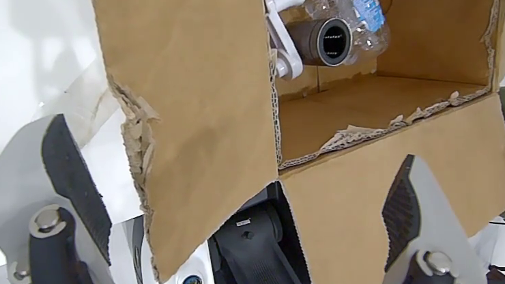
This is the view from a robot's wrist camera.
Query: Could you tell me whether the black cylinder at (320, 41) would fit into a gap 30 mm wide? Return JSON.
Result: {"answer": false}
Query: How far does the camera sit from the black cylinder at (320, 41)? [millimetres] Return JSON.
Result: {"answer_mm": 326}
